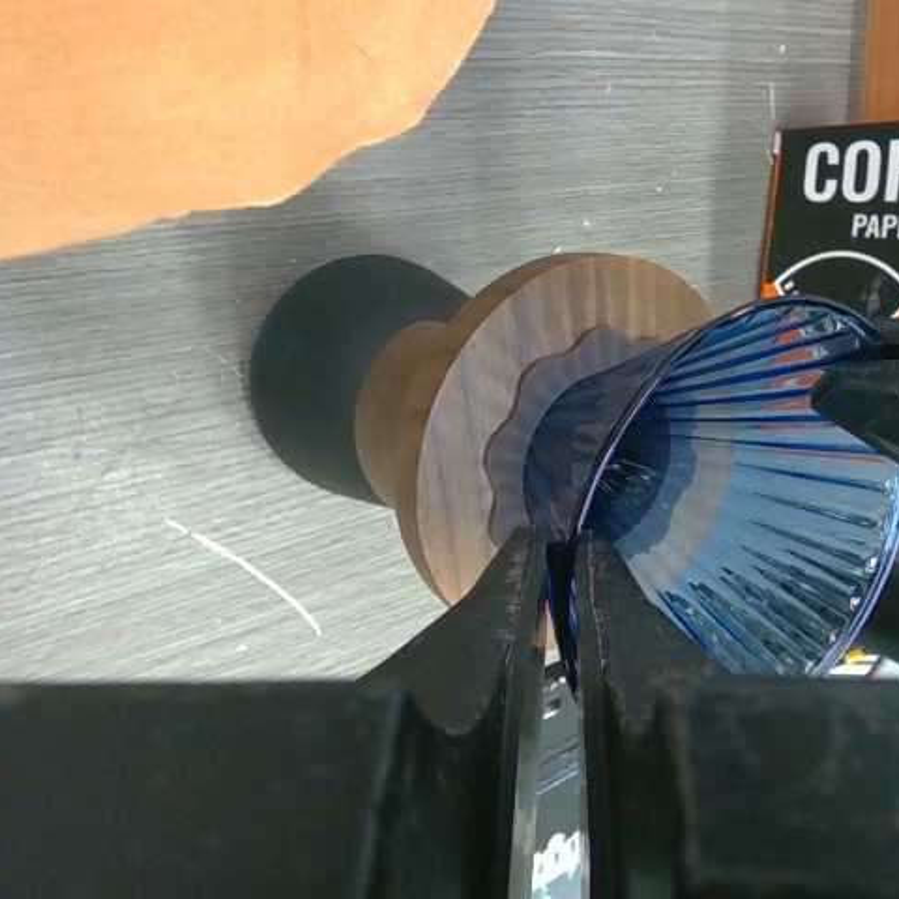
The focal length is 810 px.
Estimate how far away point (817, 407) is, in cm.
16.8
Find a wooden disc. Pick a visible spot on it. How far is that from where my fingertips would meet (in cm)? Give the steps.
Where the fingertips would meet: pixel (551, 551), depth ≈ 14.9 cm
Wooden disc: pixel (469, 401), depth ≈ 17.0 cm
Ahead = object depth - fingertip depth = 17.0 - 14.9 = 2.1 cm
Right of the fingertips ≈ -1.8 cm
Down from the fingertips ≈ -2.9 cm
Distance = √(ahead² + right² + down²) = √(2.1² + (-1.8)² + (-2.9)²) = 4.0 cm
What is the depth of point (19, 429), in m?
0.246
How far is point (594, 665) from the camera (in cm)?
8.4
